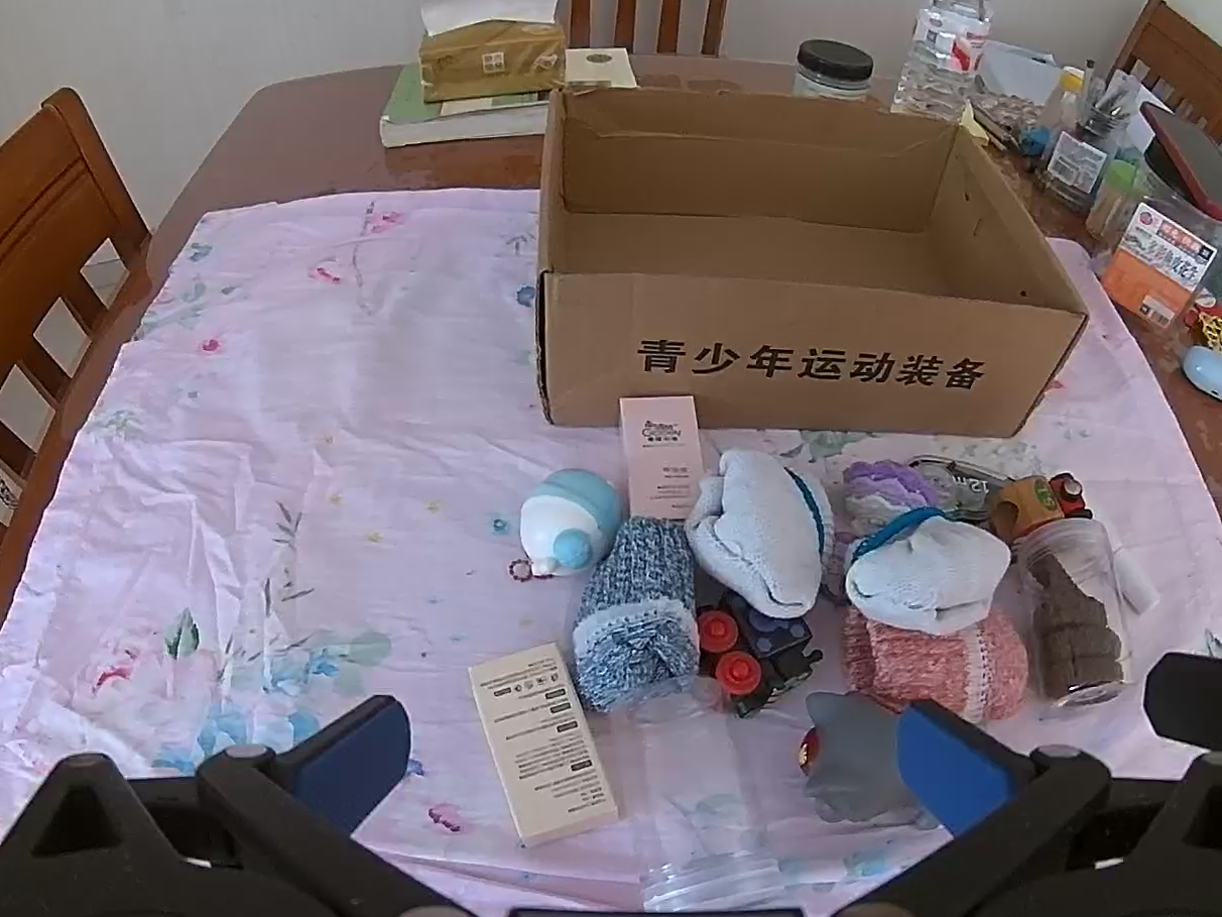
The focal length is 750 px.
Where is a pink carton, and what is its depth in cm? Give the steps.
Pixel: (659, 454)
Opposite edges: (624, 462), (703, 455)
Size in the image = √((703 − 624)² + (462 − 455)²) = 79 px
True size ≈ 3.9 cm
Distance from the camera = focal length × true size ÷ size in the image = 750 × 3.9 ÷ 79 = 37.0 cm
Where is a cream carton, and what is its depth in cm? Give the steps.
Pixel: (543, 741)
Opposite edges: (493, 760), (589, 728)
Size in the image = √((589 − 493)² + (760 − 728)²) = 101 px
True size ≈ 4.1 cm
Distance from the camera = focal length × true size ÷ size in the image = 750 × 4.1 ÷ 101 = 30.4 cm
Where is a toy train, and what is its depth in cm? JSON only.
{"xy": [760, 651], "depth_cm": 31.5}
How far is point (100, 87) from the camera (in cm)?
110.0
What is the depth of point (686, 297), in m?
0.33
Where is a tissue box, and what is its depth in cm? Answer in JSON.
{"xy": [488, 50], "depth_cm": 55.1}
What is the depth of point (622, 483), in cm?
39.0
